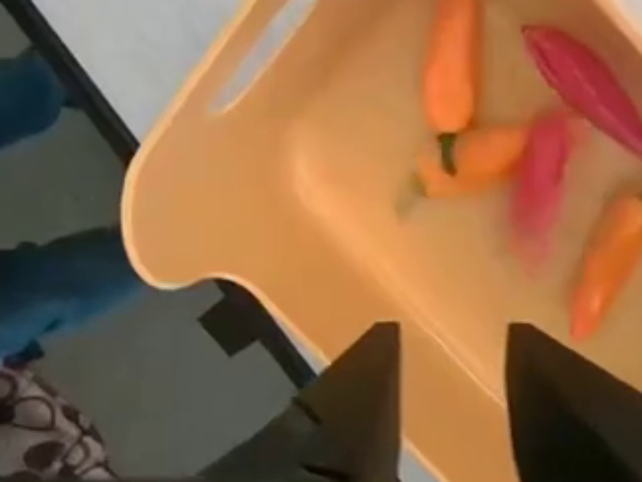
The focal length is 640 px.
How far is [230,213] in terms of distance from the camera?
0.731ft

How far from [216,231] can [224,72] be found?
6.3cm

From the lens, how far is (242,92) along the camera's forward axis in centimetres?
18.7

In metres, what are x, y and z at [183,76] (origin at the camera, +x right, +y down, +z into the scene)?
(-0.054, -0.066, 0.265)

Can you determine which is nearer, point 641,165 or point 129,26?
point 641,165

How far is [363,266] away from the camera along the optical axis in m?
0.25

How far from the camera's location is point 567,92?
19.3 cm

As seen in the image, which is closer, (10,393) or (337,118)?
(337,118)

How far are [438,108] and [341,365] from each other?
139 mm

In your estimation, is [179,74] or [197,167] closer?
[197,167]

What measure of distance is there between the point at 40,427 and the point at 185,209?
5.882 feet

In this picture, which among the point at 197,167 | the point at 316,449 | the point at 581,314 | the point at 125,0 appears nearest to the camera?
the point at 316,449

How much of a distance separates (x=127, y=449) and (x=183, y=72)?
5.713 ft

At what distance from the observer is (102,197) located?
56.57 inches

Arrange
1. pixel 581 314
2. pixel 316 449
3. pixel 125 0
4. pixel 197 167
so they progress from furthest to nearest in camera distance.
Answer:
1. pixel 125 0
2. pixel 581 314
3. pixel 197 167
4. pixel 316 449

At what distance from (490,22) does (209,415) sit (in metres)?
1.53

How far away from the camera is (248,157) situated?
224 mm

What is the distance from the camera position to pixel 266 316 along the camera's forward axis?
11.77 inches

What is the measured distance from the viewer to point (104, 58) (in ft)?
0.91

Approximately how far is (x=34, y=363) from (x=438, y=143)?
182.5 cm

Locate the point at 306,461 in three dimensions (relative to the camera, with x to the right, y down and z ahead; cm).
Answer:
(-0.1, 2.1, 6.1)

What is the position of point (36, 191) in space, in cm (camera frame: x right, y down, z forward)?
(-63.4, -11.2, 152.3)

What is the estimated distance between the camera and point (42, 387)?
1820 millimetres
